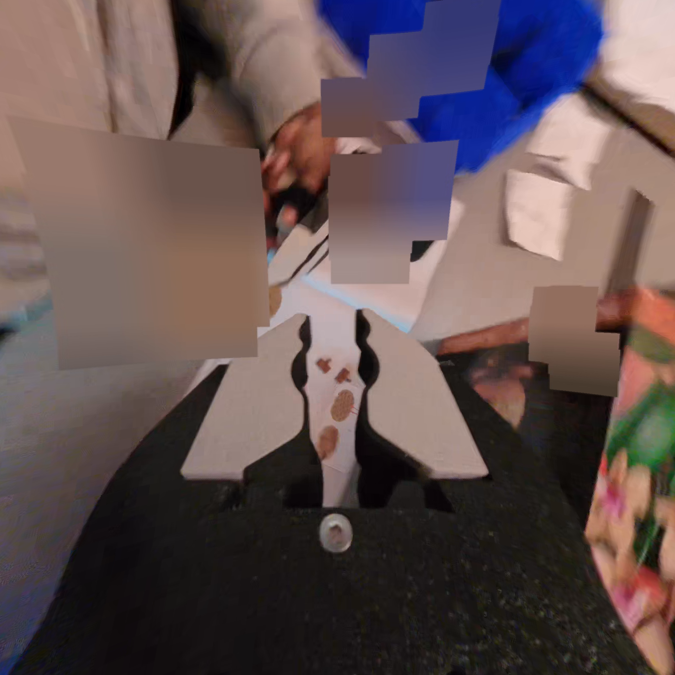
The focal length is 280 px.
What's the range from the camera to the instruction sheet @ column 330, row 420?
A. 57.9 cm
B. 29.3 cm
B. 29.3 cm
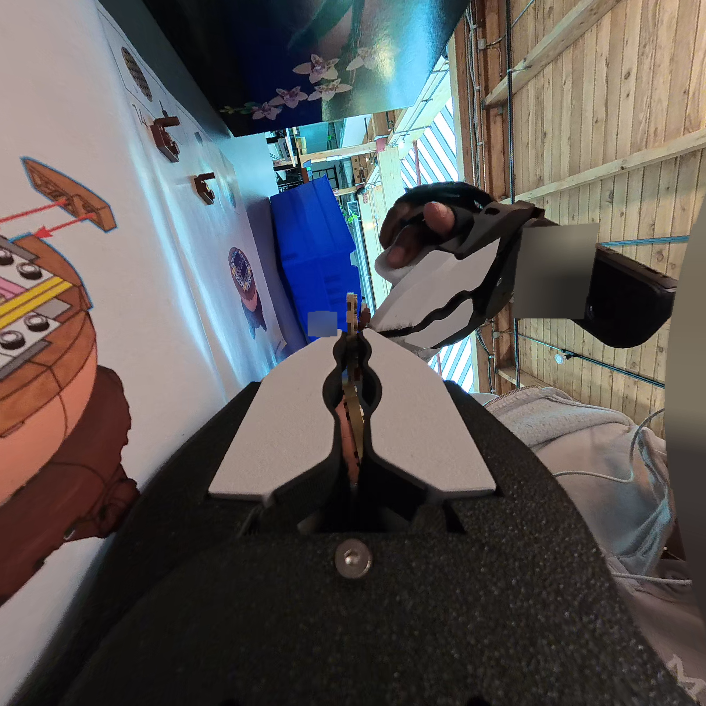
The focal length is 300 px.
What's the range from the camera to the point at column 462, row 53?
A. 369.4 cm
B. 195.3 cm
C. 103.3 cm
A. 369.4 cm
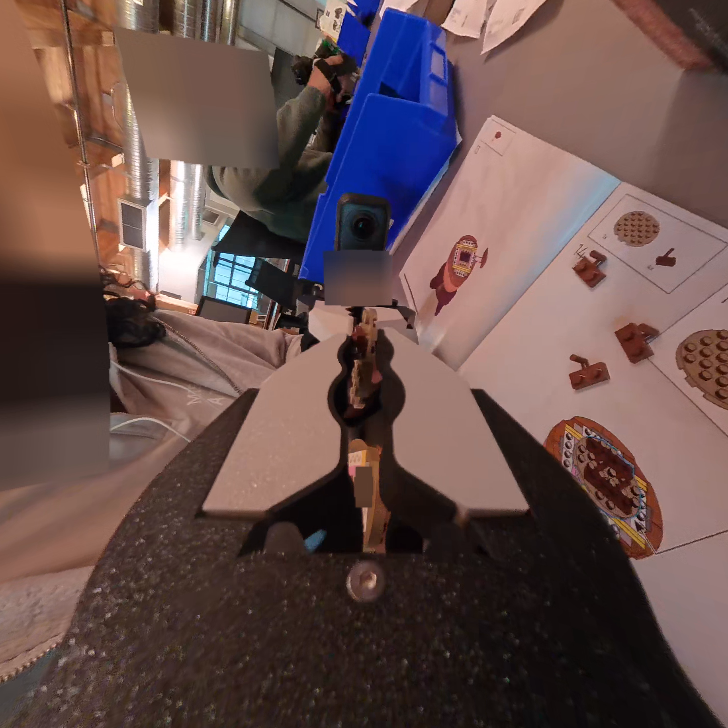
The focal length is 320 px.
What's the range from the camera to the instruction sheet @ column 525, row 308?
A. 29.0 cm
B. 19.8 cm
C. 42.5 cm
B. 19.8 cm
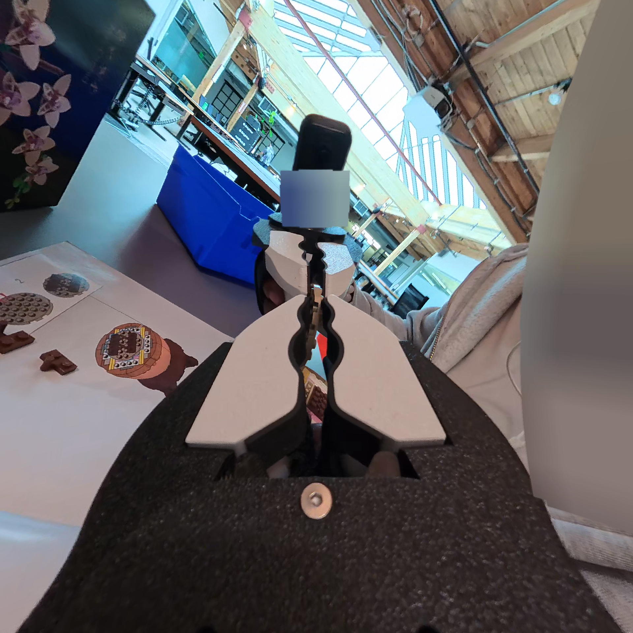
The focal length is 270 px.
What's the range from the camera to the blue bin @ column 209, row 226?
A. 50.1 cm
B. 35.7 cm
B. 35.7 cm
